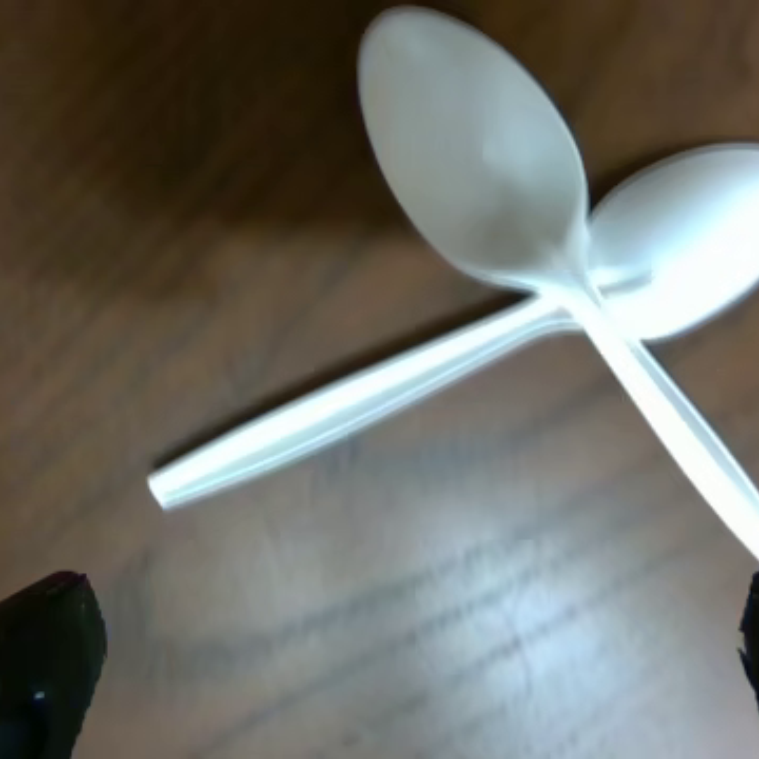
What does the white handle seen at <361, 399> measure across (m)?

0.012 metres

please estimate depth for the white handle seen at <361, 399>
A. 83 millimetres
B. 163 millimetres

B

